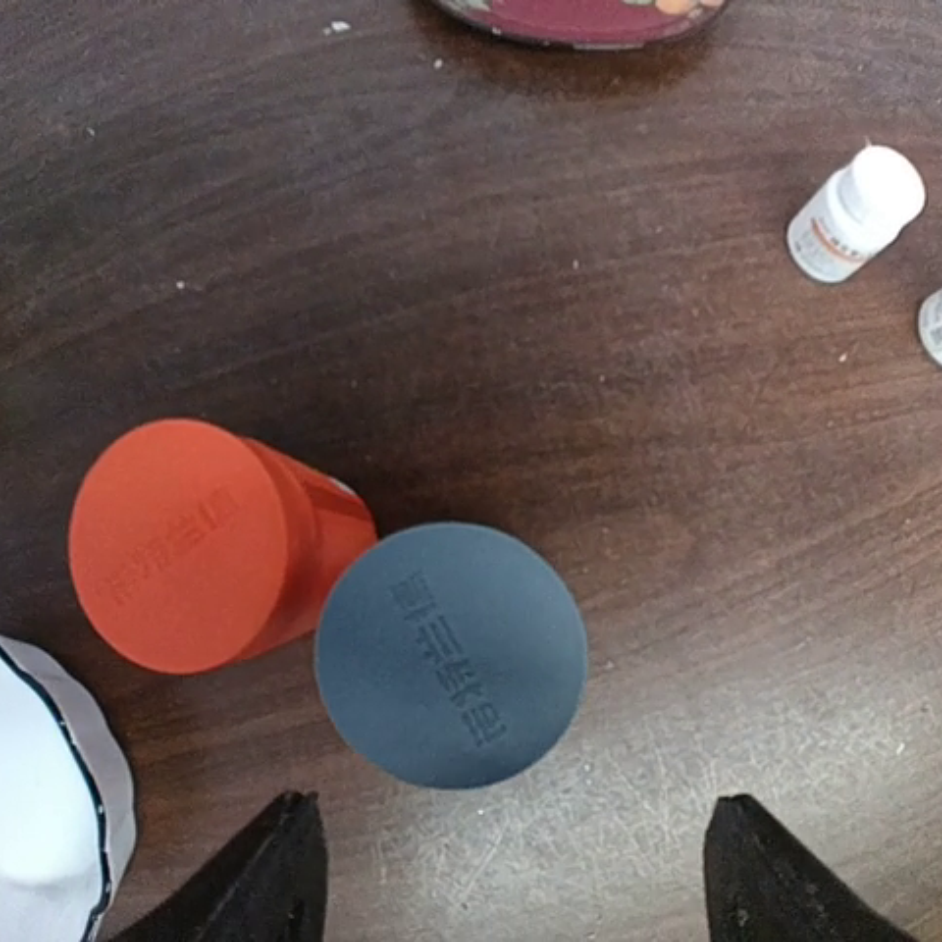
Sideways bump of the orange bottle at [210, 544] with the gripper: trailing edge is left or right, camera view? Right
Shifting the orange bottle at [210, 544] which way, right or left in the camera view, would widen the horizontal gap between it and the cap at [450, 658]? Left
